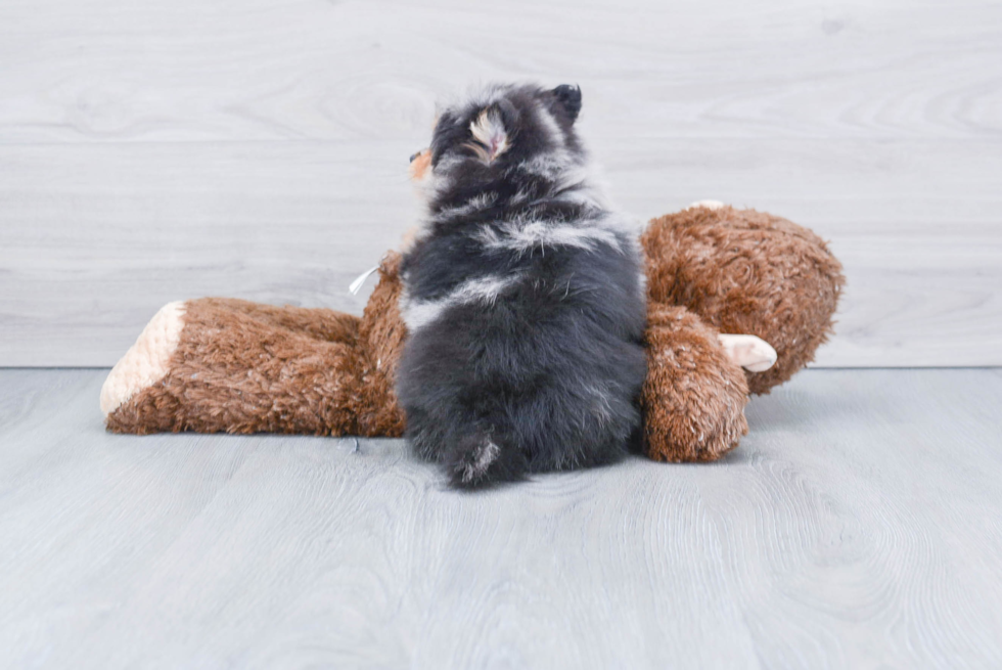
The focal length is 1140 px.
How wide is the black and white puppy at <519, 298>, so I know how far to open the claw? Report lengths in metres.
0.131 metres

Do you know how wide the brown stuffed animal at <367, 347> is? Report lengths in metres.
0.194 metres

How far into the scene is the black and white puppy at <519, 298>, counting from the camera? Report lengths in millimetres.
618 millimetres

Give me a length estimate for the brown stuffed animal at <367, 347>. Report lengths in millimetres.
447 millimetres

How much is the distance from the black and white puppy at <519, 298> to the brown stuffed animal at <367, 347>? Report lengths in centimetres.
12.8 centimetres

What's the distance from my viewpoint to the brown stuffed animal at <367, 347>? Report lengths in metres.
0.703 metres

